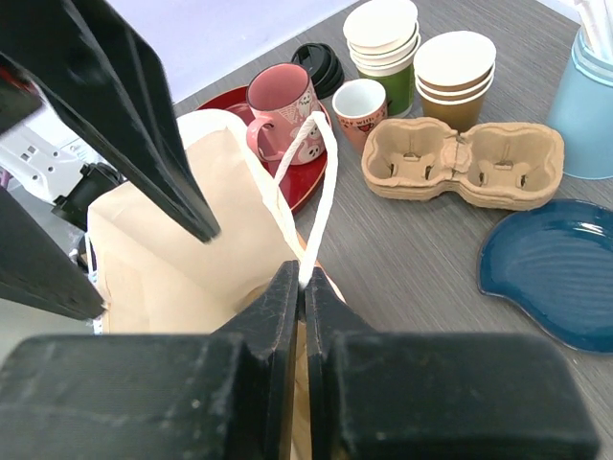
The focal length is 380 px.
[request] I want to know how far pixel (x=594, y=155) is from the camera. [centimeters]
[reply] 40.6 cm
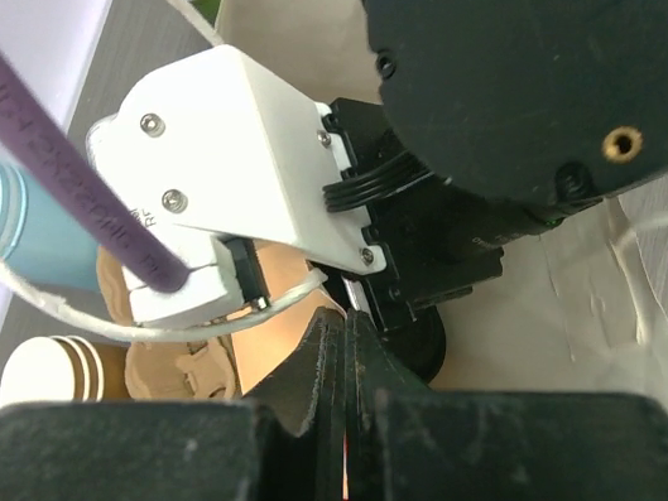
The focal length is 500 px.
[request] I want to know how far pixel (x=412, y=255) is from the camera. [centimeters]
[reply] 16.6 cm
